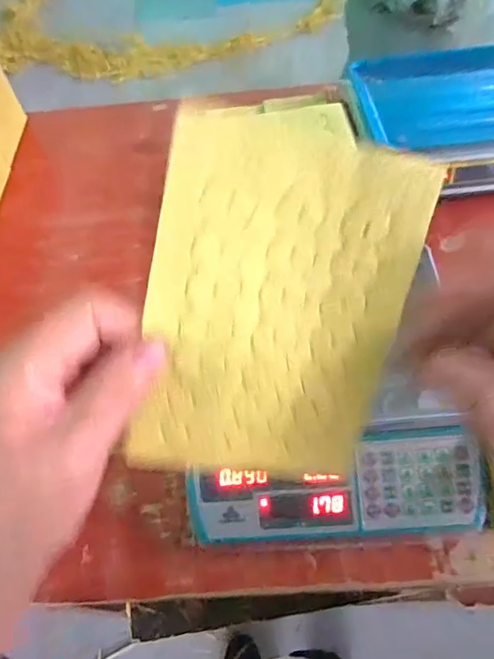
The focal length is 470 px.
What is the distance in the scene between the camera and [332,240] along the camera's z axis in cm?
20.8

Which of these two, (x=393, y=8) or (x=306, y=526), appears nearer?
(x=306, y=526)

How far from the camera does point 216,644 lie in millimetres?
1151

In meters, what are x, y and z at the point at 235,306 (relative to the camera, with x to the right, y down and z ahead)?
(-0.005, -0.010, 0.204)

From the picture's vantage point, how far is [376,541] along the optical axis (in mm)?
479

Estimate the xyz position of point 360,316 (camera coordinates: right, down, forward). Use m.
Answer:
(0.054, -0.006, 0.225)

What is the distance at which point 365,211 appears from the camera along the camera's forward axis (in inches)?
8.07

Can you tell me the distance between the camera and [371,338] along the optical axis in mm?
230

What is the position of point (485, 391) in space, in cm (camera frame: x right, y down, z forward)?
(10.0, 2.6, 19.8)

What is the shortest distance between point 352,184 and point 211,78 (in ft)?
8.31

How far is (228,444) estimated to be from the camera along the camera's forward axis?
0.23 meters

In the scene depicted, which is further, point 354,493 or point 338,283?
point 354,493

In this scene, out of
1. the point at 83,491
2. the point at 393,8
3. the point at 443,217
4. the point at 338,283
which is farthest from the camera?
the point at 393,8

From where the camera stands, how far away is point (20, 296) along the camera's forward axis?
2.400 feet

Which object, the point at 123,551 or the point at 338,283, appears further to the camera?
the point at 123,551

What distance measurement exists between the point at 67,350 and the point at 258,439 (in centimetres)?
10.2

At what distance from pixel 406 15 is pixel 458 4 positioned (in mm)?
155

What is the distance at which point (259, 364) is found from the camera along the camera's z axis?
0.22 metres

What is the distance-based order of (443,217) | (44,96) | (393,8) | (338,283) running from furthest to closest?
(44,96) > (393,8) > (443,217) > (338,283)

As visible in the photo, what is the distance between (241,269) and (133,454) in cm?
10.4

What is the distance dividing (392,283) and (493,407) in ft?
0.22

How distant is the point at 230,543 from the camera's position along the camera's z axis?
0.48 meters

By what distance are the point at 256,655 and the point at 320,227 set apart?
126.3cm
